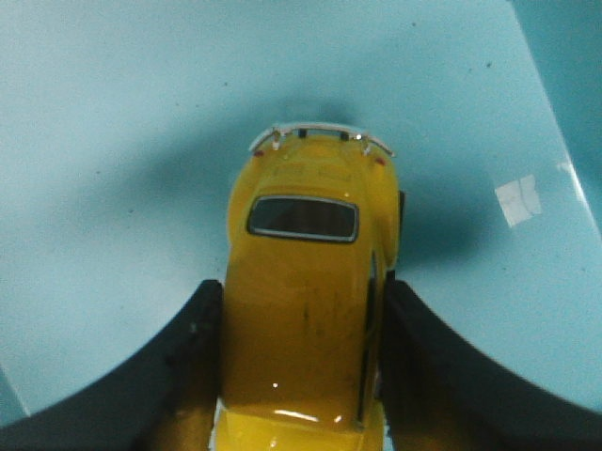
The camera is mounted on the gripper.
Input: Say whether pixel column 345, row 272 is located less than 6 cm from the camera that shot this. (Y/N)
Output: N
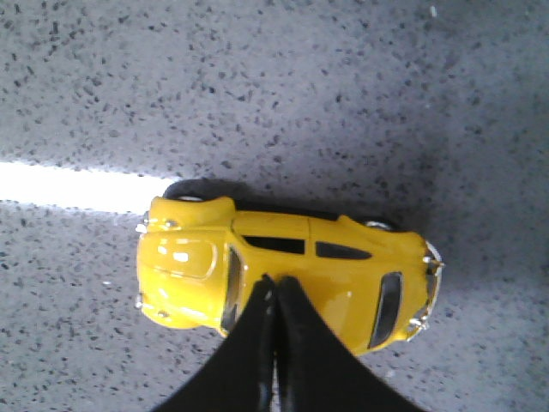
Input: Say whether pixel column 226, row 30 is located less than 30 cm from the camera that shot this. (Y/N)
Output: Y
